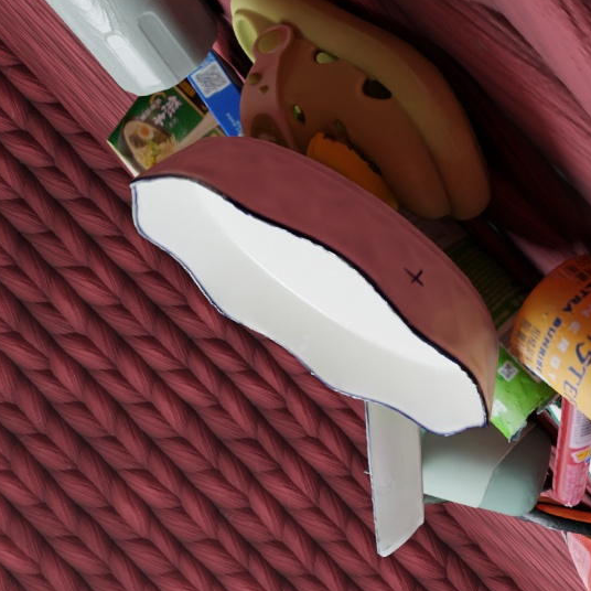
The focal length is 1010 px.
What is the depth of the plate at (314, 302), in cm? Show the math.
Edges: (137, 177), (488, 420)
Actual size across the line of sight ≈ 21.0 cm
Size in pixels = sqrt((488 - 137)^2 + (420 - 177)^2) = 427 px
Distance = focal length * actual size / size in pixels = 1010 * 21.0 / 427 = 49.7 cm
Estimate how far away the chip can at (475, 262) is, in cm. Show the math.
Edges: (330, 131), (530, 422)
Actual size across the line of sight ≈ 20.5 cm
Size in pixels = sqrt((530 - 330)^2 + (422 - 131)^2) = 353 px
Distance = focal length * actual size / size in pixels = 1010 * 20.5 / 353 = 58.7 cm
